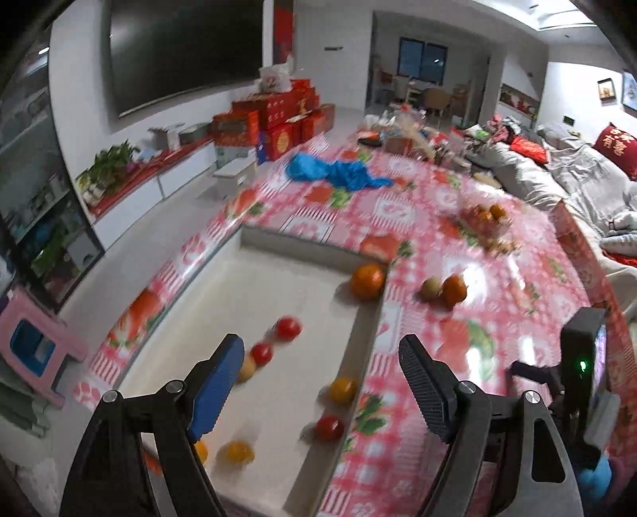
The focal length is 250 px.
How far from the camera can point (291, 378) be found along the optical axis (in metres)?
0.217

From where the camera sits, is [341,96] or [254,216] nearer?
[254,216]

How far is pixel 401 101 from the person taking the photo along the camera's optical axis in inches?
156.16

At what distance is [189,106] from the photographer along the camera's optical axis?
1.479 m

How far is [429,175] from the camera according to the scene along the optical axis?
57.0 cm

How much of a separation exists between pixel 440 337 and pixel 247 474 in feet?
0.810

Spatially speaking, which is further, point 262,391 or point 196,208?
point 196,208

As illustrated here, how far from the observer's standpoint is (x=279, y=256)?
329 millimetres

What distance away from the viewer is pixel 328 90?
350.7cm

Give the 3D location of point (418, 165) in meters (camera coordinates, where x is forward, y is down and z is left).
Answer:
(0.600, -0.298, -0.272)

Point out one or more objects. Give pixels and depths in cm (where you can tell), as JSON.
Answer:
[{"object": "dark screen", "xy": [183, 48]}, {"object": "white tray", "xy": [199, 318], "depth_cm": 25.5}, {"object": "sofa", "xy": [557, 175]}, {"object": "large orange", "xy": [368, 281], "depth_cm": 26.8}]

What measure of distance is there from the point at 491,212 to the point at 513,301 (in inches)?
7.79

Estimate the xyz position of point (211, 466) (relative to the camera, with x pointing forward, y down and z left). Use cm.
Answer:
(14.9, 17.0, 9.6)

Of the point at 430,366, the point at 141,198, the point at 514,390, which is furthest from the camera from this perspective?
the point at 141,198

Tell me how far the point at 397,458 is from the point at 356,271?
0.205 m

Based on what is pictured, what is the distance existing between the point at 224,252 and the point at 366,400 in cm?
24.6

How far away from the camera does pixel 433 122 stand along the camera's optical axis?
350.7 cm

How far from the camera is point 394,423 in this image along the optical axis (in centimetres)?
19.1
